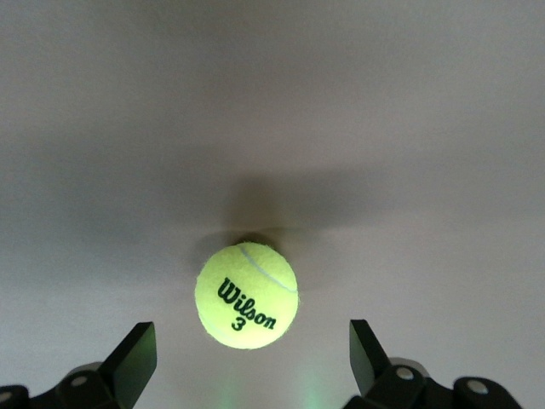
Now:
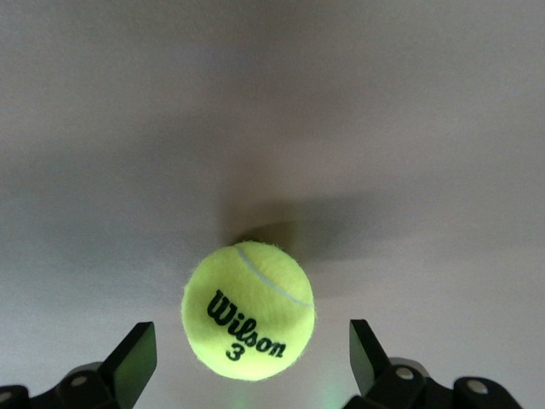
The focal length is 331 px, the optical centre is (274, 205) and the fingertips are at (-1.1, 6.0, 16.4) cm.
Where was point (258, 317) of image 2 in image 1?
[256, 298]
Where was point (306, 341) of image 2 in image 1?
[291, 318]
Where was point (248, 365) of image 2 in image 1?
[247, 334]
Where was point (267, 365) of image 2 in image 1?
[262, 335]
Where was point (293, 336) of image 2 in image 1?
[281, 313]
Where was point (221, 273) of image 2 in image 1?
[228, 266]
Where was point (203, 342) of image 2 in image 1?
[213, 316]
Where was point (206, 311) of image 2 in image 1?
[216, 293]
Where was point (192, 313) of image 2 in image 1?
[204, 295]
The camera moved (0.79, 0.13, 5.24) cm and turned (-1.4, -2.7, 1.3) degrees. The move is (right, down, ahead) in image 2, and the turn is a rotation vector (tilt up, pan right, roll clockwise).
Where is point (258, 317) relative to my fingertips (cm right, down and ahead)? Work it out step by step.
Match in image 1: (256, 298)
Lens distortion: small
With the camera's turn undone = (256, 298) rotated by (1.4, 2.7, -1.3) degrees = (274, 289)
Parallax in y = 289 - 317 = -28 px
Pixels from centre = 289 - 205 = 84 px
Depth = (focal length × move down - pixels from centre × move ahead) / parallax = (331 × 0.13 - 84 × 5.24) / (-28) = (43.03 - 440.16) / (-28) = -397.13 / (-28) = 14.2 cm
Right of the camera = (x - centre x) × depth / focal length = (258 - 274) × 14.2 / 331 = -0.7 cm
Down from the camera = (y - centre y) × depth / focal length = (317 - 205) × 14.2 / 331 = 4.8 cm
From the fingertips = (right, down, depth) - fingertips = (-0.7, 4.8, 14.2) - (-1.1, 6.0, 16.4) = (0.4, -1.2, -2.2) cm
If I closed now, would that point be between the fingertips? maybe
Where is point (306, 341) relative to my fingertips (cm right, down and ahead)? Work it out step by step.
Match in image 1: (291, 318)
Lens distortion: small
With the camera's turn undone = (291, 318) rotated by (1.4, 2.7, -1.3) degrees = (309, 309)
Parallax in y = 309 - 341 = -32 px
Pixels from centre = 309 - 205 = 104 px
Depth = (focal length × move down - pixels from centre × move ahead) / parallax = (331 × 0.13 - 104 × 5.24) / (-32) = (43.03 - 544.96) / (-32) = -501.93 / (-32) = 15.7 cm
Right of the camera = (x - centre x) × depth / focal length = (306 - 274) × 15.7 / 331 = 1.5 cm
Down from the camera = (y - centre y) × depth / focal length = (341 - 205) × 15.7 / 331 = 6.5 cm
From the fingertips = (right, down, depth) - fingertips = (1.5, 6.5, 15.7) - (-1.1, 6.0, 16.4) = (2.6, 0.5, -0.7) cm
If I closed now, would that point be between the fingertips? maybe
